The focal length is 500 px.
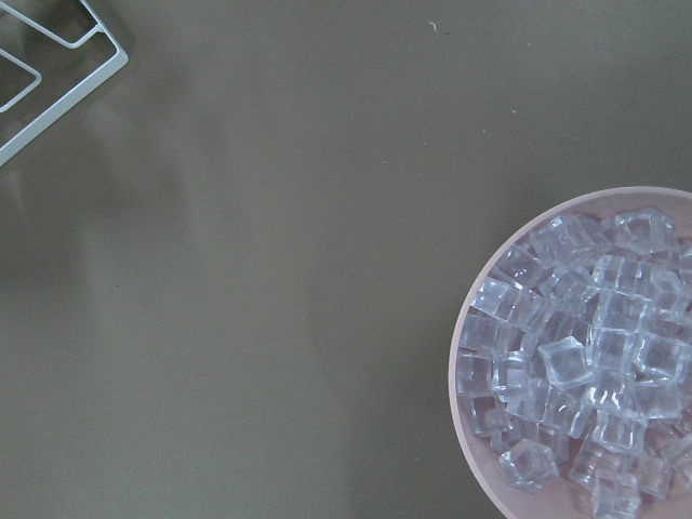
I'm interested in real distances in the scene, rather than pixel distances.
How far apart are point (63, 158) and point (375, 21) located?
0.250m

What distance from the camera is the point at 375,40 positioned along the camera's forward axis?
0.364 meters

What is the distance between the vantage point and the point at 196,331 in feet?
1.188

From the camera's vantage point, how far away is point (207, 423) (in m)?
0.360

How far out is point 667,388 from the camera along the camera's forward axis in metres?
0.289

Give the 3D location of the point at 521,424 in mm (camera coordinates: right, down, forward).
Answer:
(104, 97, 300)

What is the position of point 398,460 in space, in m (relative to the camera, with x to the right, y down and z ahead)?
(0.037, 0.139, 0.354)

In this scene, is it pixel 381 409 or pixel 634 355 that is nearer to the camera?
pixel 634 355

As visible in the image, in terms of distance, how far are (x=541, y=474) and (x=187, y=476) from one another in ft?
0.781

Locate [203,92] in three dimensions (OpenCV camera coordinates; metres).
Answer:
(-0.104, -0.124, 0.368)

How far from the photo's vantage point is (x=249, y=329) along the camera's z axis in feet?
1.184

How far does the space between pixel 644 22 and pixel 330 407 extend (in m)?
0.355

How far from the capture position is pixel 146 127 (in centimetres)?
36.9

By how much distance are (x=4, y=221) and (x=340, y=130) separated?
256 millimetres

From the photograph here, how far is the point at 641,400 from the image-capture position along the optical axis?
0.289m

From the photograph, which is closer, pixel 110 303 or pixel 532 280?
pixel 532 280

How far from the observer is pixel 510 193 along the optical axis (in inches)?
14.07

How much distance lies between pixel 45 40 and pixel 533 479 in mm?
448

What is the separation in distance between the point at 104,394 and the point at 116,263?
0.095m

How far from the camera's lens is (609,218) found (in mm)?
278

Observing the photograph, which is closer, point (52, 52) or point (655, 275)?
point (655, 275)
